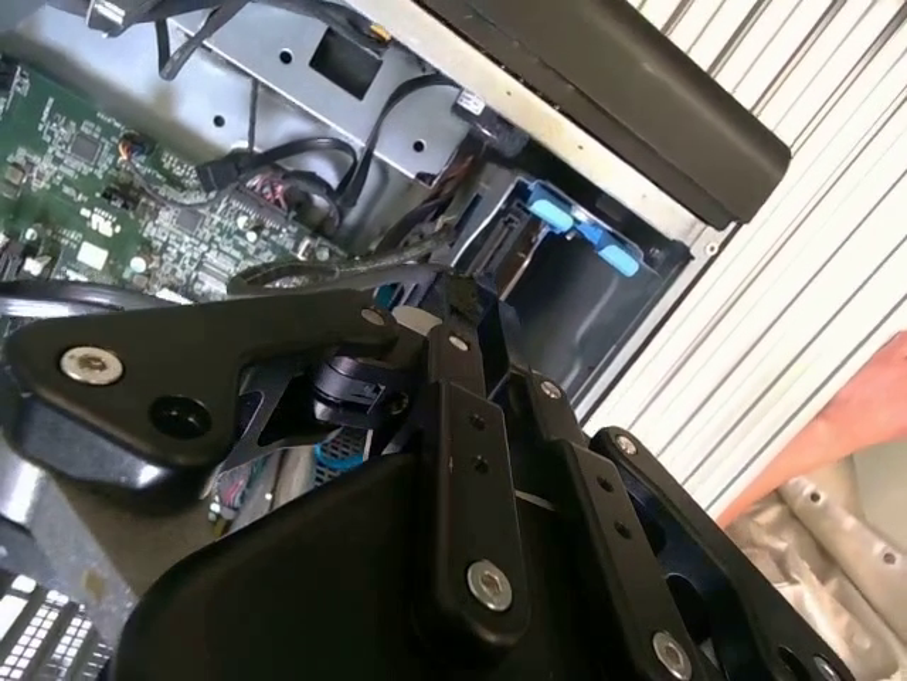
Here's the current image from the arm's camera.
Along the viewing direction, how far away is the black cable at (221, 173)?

27.9 centimetres

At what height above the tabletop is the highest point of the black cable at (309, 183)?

2.4 centimetres

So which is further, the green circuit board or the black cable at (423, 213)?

the green circuit board

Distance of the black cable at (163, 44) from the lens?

18.8 centimetres

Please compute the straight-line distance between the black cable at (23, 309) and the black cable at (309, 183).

15.5 centimetres

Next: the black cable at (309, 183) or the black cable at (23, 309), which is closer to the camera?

the black cable at (23, 309)

